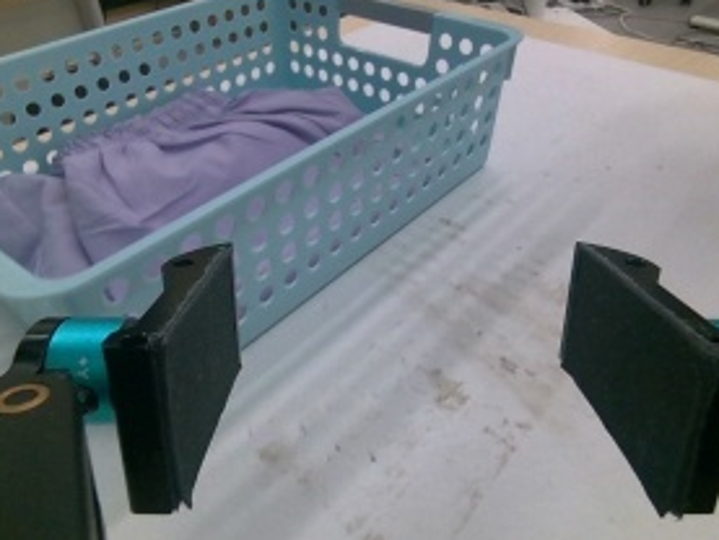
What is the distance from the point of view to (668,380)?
0.079 m

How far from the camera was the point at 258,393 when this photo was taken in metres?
0.235

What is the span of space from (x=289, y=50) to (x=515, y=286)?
26.9cm

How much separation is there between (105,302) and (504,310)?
0.583 ft

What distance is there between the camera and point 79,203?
268mm

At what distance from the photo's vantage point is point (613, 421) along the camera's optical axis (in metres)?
0.093

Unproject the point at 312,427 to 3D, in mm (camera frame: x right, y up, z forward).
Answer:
(-19, -62, 222)

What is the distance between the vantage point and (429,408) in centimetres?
22.8

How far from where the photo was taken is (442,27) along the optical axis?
34.9 centimetres

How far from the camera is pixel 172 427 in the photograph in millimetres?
75

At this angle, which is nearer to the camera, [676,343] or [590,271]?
[676,343]

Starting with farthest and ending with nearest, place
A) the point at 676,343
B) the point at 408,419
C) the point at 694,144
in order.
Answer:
1. the point at 694,144
2. the point at 408,419
3. the point at 676,343

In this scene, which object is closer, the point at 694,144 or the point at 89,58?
the point at 89,58

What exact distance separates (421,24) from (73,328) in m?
0.337

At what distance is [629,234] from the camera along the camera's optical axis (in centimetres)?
31.7

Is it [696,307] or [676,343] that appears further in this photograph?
[696,307]

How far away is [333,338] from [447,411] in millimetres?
62

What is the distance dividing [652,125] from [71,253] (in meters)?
0.397

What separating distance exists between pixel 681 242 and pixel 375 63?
22.6 centimetres

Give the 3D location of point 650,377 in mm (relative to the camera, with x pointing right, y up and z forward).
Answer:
(43, -16, 83)

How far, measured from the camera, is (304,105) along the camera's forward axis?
36.0 centimetres

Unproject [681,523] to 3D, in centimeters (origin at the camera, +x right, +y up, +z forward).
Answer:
(11.0, -8.7, 19.2)

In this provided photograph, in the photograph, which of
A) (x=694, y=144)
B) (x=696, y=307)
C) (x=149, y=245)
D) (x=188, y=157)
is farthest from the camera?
(x=694, y=144)
